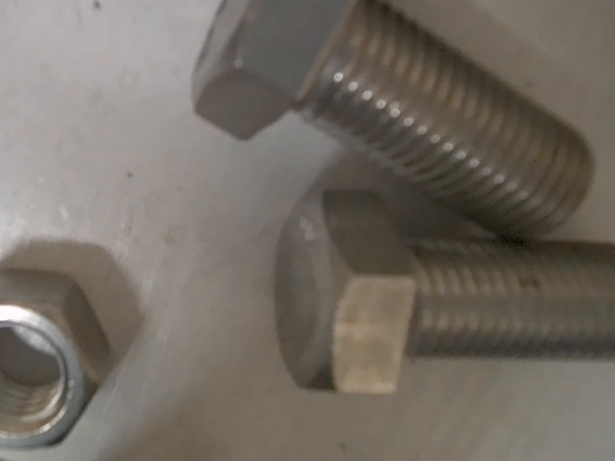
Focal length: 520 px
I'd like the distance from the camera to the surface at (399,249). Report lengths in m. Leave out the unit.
0.069
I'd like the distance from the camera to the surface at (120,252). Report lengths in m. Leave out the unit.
0.080
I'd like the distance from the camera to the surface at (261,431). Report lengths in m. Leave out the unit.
0.095
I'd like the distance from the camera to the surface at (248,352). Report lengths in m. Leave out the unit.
0.090
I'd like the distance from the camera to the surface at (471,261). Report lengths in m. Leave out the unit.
0.077
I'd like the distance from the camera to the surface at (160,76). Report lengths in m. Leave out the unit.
0.074
